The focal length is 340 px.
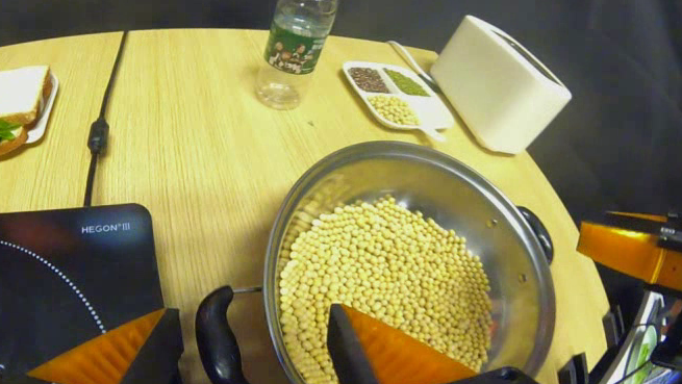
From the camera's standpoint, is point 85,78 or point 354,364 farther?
point 85,78

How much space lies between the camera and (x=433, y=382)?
8.9 cm

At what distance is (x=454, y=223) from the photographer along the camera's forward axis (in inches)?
11.72

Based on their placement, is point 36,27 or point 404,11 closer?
point 36,27

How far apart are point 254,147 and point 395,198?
0.141 metres

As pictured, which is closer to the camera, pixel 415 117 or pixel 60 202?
pixel 60 202

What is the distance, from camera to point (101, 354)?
3.13 inches

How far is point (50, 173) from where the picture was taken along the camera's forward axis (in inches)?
7.59

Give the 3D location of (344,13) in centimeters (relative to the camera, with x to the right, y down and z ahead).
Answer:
(2.8, -38.8, 55.5)

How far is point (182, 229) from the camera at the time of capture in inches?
8.76

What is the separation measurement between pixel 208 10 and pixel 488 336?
0.633m

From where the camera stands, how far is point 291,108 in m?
0.350

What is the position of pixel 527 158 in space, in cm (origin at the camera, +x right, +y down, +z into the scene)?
(32.7, -5.6, 50.1)

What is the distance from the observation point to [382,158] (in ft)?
0.854

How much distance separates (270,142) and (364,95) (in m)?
0.154

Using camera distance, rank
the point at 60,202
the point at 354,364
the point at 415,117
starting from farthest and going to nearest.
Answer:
the point at 415,117
the point at 60,202
the point at 354,364

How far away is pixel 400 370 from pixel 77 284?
166mm

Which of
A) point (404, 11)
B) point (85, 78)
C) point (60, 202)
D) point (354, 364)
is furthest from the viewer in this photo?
point (404, 11)

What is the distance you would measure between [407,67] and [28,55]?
0.602 meters

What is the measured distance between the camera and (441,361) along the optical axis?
0.337 feet

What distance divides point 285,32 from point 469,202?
0.245m

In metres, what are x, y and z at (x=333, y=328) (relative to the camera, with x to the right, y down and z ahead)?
(0.000, 0.070, 0.139)

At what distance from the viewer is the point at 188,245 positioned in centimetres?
21.8
